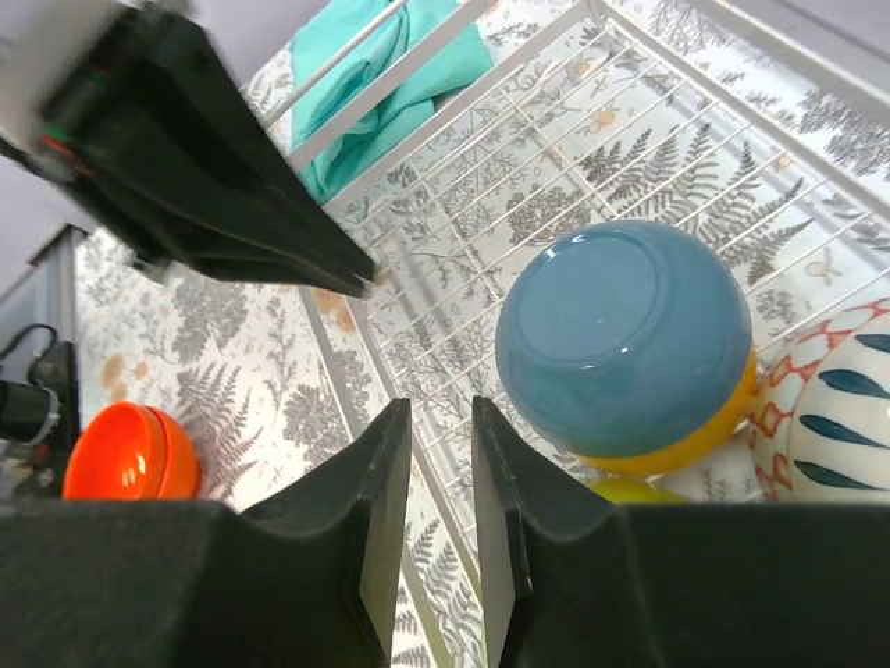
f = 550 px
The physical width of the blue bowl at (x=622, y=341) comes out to 10.5 centimetres.
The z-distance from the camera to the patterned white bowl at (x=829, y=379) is 18.7 centimetres.
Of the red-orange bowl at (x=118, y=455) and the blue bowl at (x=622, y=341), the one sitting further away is the red-orange bowl.
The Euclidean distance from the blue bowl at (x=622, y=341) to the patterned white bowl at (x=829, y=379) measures 7.0 centimetres.
